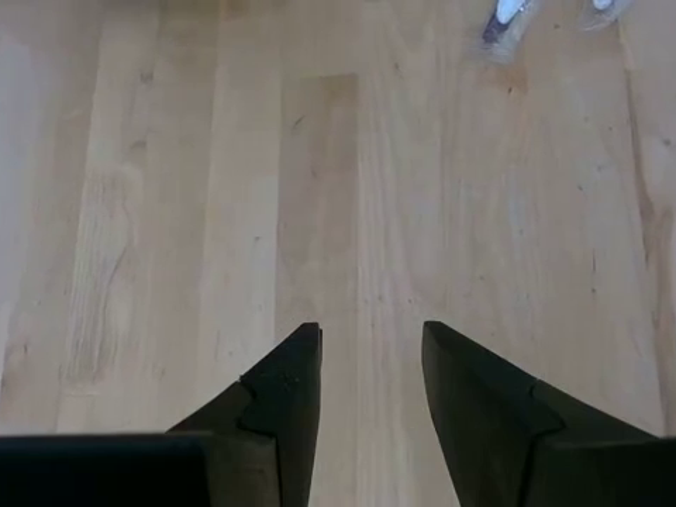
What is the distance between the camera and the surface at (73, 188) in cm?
30.2
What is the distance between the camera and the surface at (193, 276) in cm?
26.9
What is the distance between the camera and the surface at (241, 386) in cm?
7.3
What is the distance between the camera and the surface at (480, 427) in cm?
7.5
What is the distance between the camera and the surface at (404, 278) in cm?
24.1
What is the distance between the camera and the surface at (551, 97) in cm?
24.1
